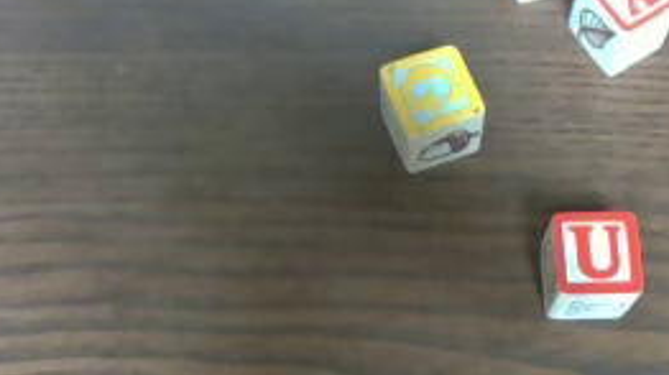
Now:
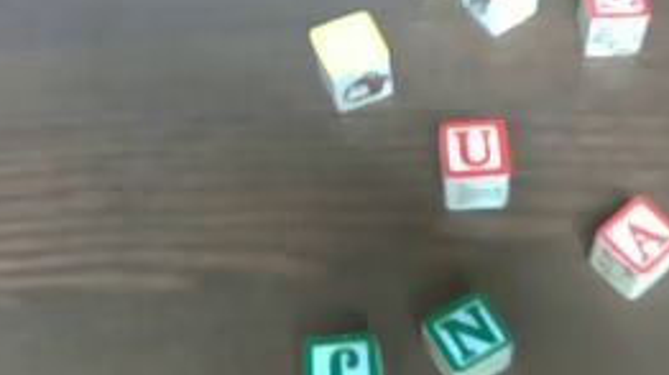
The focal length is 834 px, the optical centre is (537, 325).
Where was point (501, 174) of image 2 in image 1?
[632, 290]
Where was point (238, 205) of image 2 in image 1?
[273, 298]
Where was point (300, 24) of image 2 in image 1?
[361, 48]
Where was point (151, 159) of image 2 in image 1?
[156, 226]
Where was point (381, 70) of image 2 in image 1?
[472, 126]
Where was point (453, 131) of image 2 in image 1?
[569, 225]
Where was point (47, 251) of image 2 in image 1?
[11, 353]
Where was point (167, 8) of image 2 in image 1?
[179, 10]
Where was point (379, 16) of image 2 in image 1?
[465, 45]
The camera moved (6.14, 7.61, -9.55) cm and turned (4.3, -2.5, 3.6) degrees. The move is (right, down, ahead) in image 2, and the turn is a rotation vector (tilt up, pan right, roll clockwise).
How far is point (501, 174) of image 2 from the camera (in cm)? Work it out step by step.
Same point in image 1: (632, 290)
Lens distortion: small
Corrected for the turn = (632, 290) rotated by (-4.3, 2.5, -3.6) degrees = (669, 345)
Parallax in y = 345 - 174 = 171 px
Pixels from centre = 345 - 325 = 20 px
Depth = (focal length * move down - pixels from centre * move ahead) / parallax = (834 * 7.61 - 20 * (-9.55)) / 171 = (6346.74 - (-191)) / 171 = 6537.74 / 171 = 38.2 cm
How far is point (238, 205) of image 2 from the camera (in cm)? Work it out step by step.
Same point in image 1: (273, 298)
Lens distortion: small
Corrected for the turn = (273, 298) rotated by (-4.3, 2.5, -3.6) degrees = (313, 376)
Parallax in y = 376 - 205 = 171 px
Pixels from centre = 376 - 325 = 51 px
Depth = (focal length * move down - pixels from centre * move ahead) / parallax = (834 * 7.61 - 51 * (-9.55)) / 171 = (6346.74 - (-487.05)) / 171 = 6833.79 / 171 = 40.0 cm
